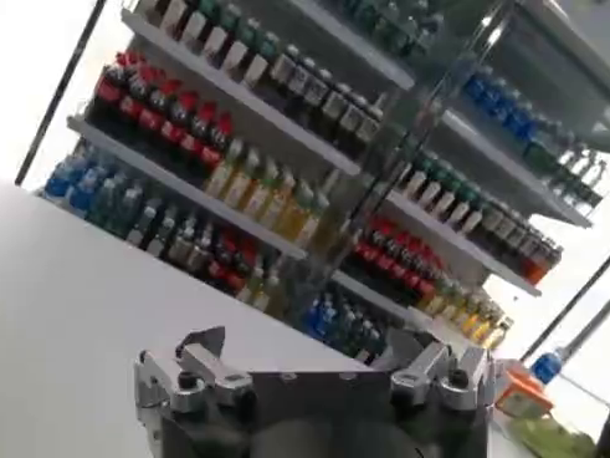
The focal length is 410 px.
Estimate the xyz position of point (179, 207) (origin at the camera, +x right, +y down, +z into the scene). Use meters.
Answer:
(-0.472, -0.082, 1.519)

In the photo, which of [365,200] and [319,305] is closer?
[365,200]

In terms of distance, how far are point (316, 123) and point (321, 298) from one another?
2.248 ft

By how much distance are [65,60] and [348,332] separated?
5.380ft

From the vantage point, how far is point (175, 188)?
133.1 centimetres

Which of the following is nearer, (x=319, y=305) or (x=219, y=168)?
(x=219, y=168)

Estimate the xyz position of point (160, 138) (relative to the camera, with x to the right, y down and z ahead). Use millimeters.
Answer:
(-468, -292, 1309)

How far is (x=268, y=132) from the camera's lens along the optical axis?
1683 mm

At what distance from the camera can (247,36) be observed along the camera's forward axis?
4.253 feet

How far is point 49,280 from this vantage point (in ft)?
1.473

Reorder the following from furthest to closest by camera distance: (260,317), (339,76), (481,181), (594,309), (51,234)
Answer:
(594,309), (481,181), (339,76), (260,317), (51,234)

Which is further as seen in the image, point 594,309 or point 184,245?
point 594,309

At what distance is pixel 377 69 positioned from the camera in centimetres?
142.2

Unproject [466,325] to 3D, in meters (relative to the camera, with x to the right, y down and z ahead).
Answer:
(0.665, 0.398, 1.715)

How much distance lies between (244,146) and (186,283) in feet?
2.978

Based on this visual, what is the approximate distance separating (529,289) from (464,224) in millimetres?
442

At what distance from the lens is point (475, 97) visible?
1514 millimetres

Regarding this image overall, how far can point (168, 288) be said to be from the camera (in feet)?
1.929

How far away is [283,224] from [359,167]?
335 mm

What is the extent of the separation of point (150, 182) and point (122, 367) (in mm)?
1165

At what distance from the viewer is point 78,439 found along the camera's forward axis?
0.314 metres

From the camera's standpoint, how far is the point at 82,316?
434 mm

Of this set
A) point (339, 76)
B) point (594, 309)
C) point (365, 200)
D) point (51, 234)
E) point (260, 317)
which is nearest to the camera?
point (51, 234)
